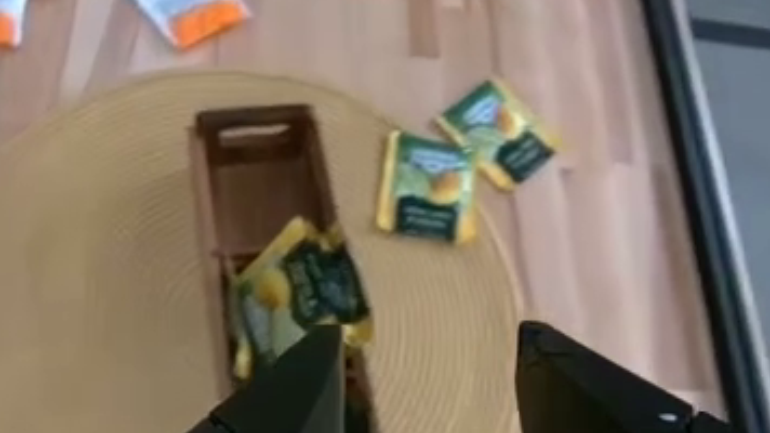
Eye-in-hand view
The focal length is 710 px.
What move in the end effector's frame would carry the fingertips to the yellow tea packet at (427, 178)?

2.3 cm right, 7.5 cm down, 37.4 cm forward

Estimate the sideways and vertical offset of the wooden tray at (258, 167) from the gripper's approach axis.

8.8 cm left, 6.1 cm down

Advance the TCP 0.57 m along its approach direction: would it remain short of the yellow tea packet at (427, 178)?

nope

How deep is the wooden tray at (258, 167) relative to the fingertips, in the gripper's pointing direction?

35.0 cm

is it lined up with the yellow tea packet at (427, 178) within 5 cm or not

nope

